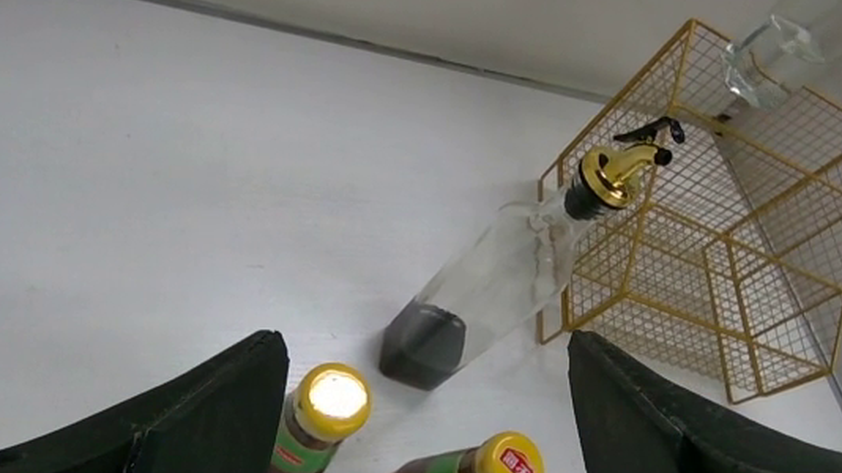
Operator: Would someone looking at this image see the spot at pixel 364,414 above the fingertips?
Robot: No.
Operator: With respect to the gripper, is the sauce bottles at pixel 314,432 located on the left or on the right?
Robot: Left.
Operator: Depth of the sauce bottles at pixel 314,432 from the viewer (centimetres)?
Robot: 26.6 cm.
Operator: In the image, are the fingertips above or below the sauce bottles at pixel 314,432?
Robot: Above.
